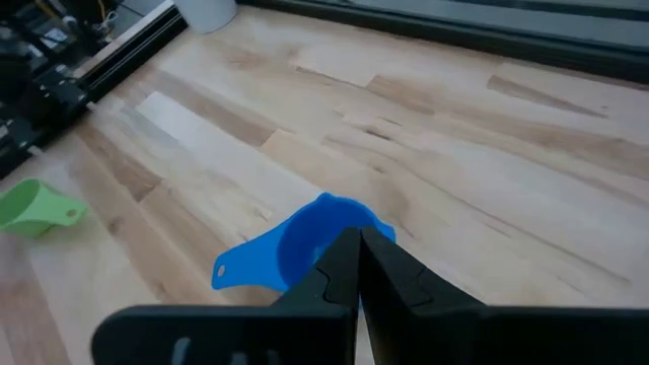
Robot self-check: advance 0.2m in gripper direction; still short of the medium blue cup near (271,262)? Format: JSON
=> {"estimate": false}
Robot self-check: advance 0.1m in gripper direction; still short of the green cup near (37,209)? Format: JSON
=> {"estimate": true}
Is the medium blue cup near (271,262) to the gripper's left or to its right? Format: JSON
=> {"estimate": "left"}
Vertically, in the gripper's view, how far is the medium blue cup near (271,262) from the jaws' center line in m? Round it. Format: JSON Count down as positive.
=> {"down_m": 0.08}
Measure the sideways offset of the green cup near (37,209) from the jaws. Measure in m. Round it. Format: JSON Use signs: + is right.
=> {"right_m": -0.35}
